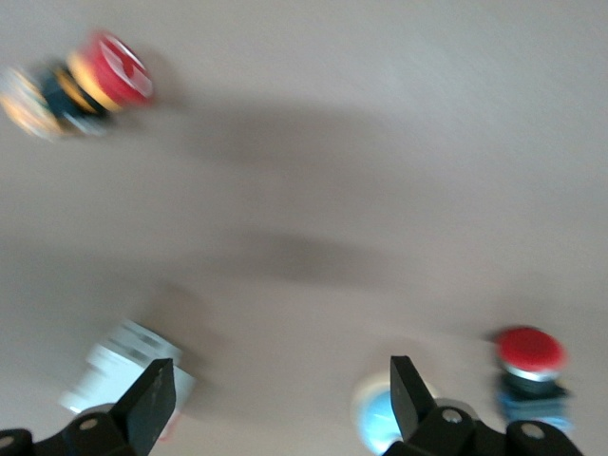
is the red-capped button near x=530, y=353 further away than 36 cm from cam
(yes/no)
No.
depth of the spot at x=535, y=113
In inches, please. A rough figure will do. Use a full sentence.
From where the picture was taken, the spot at x=535, y=113 is about 8 in away.
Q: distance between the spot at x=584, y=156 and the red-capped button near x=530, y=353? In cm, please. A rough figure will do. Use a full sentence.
The direct distance between the spot at x=584, y=156 and the red-capped button near x=530, y=353 works out to 13 cm.
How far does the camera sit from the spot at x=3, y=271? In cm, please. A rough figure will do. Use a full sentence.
The distance between the lens and the spot at x=3, y=271 is 29 cm.
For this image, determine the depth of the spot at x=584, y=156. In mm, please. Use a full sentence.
The camera is separated from the spot at x=584, y=156 by 216 mm.
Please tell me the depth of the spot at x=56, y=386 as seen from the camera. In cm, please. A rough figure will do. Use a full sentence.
The spot at x=56, y=386 has a depth from the camera of 32 cm.
